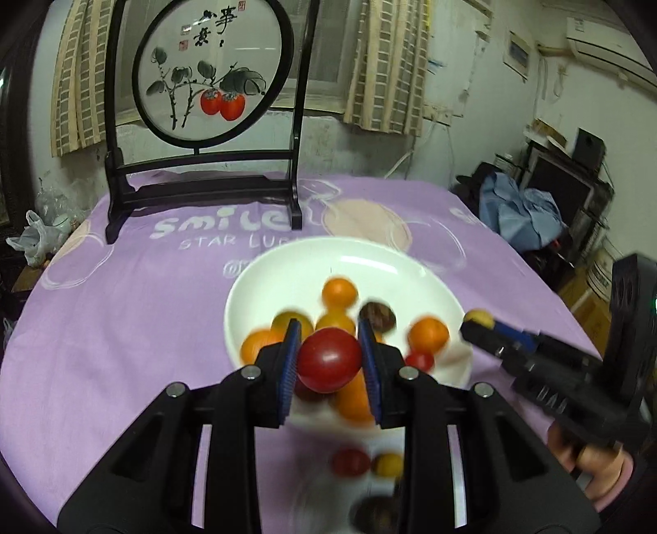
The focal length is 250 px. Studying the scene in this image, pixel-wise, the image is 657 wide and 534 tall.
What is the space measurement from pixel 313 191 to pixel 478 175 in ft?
3.127

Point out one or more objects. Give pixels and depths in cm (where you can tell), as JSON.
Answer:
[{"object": "white plate", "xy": [288, 271], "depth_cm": 30.0}, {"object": "black-framed round painted screen", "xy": [210, 74], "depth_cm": 27.1}, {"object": "dark brown fruit", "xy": [378, 315], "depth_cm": 24.6}, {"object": "dark round fruit", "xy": [372, 514]}, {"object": "red tomato", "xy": [329, 358], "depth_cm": 9.6}, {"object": "small yellow fruit", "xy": [387, 465], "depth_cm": 13.7}]

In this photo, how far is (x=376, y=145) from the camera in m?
1.047

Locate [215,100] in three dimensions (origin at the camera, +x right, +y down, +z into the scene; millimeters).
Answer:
(-171, -243, 299)

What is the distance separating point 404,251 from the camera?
1.259 ft

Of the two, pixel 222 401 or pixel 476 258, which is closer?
pixel 222 401

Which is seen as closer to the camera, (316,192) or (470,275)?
(470,275)

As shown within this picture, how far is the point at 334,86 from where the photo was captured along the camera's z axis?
87.7 centimetres

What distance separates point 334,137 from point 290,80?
31.4cm

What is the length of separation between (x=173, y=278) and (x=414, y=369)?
0.297m

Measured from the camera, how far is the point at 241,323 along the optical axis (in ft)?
0.728

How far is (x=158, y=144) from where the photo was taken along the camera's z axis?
78.6cm

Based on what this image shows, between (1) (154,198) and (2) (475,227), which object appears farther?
(2) (475,227)

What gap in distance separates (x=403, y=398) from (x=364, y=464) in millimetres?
121

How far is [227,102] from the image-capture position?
301mm

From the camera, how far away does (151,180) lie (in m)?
0.438

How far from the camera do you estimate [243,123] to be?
319 millimetres

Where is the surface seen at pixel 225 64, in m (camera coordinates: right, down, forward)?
(-0.150, -0.286, 0.262)
